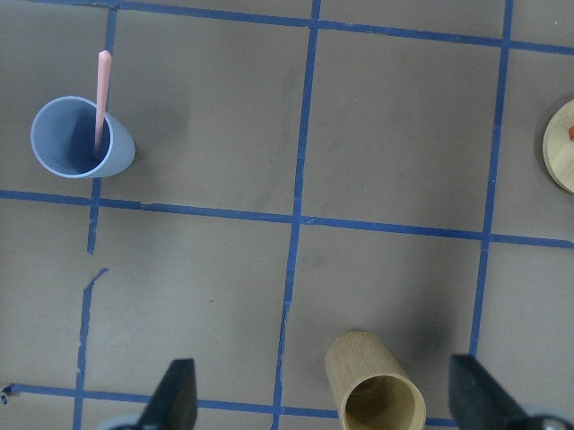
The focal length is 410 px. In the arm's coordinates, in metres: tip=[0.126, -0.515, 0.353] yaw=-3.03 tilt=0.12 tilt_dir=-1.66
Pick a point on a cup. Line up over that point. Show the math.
Cup: pixel (80, 139)
Where the gripper would land: (293, 269)
Offset right in the picture ≈ -0.245 m
Offset up in the picture ≈ 0.160 m
Picture right, in the arm's axes = (cos(yaw), sin(yaw)) = (cos(-3.03), sin(-3.03)) = (-0.994, -0.111)
Picture up, in the arm's axes = (-sin(yaw), cos(yaw)) = (0.111, -0.994)
Move = offset right × picture right + offset up × picture up = -0.245 × (-0.994, -0.111) + 0.160 × (0.111, -0.994) = (0.261, -0.132) m
Target = tip + move = (0.126, -0.515) + (0.261, -0.132) = (0.387, -0.647) m
Length of the move = √(0.261² + (-0.132)²) = 0.292 m
Already lined up (within 0.02 m)? 0.292 ≥ 0.02, so no
